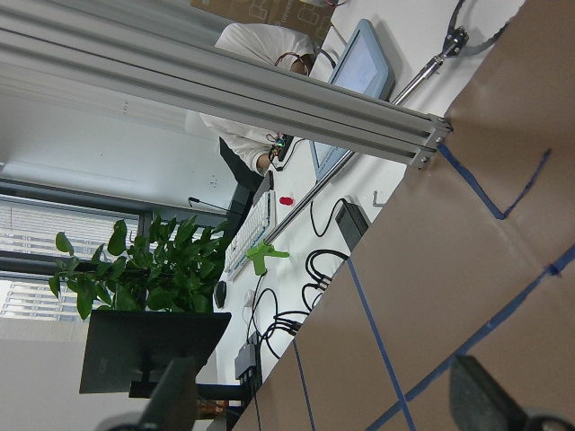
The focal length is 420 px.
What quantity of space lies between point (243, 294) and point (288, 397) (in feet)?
2.044

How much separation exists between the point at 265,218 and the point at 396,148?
0.762 m

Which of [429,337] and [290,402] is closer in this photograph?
[429,337]

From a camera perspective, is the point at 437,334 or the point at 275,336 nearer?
the point at 437,334

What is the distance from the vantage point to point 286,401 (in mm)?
818

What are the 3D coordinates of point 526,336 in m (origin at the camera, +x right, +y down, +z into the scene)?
(0.218, 0.111, 0.383)

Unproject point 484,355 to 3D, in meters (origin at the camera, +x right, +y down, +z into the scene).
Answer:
(0.197, 0.141, 0.421)

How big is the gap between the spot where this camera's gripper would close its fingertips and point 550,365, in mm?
299

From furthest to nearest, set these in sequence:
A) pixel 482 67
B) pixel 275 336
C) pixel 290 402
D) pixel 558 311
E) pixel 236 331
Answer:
pixel 236 331 → pixel 275 336 → pixel 290 402 → pixel 482 67 → pixel 558 311

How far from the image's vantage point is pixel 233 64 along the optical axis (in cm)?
40.7

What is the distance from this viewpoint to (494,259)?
428mm

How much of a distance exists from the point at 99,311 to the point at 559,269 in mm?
860

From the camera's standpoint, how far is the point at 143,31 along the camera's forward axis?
37.9 cm

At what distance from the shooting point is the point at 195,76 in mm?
405

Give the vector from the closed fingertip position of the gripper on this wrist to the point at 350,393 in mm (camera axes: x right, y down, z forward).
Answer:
(80, 207, 461)

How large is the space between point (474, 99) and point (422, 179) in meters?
0.114

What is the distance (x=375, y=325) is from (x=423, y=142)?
0.262m

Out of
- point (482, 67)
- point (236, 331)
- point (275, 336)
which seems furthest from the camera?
point (236, 331)

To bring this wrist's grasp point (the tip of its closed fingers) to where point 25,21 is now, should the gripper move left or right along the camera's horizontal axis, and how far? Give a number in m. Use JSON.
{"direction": "left", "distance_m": 0.236}

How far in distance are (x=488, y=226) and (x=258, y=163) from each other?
1.333 metres

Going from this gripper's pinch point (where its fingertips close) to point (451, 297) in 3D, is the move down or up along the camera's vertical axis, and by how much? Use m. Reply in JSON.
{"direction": "down", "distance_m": 0.035}

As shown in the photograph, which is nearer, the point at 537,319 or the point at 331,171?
the point at 537,319

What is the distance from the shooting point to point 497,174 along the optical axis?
441 mm

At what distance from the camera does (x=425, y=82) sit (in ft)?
2.280

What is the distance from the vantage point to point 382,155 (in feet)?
1.691

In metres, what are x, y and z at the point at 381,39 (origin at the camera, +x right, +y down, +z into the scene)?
(0.187, -0.359, 0.848)

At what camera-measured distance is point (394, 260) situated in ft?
1.887
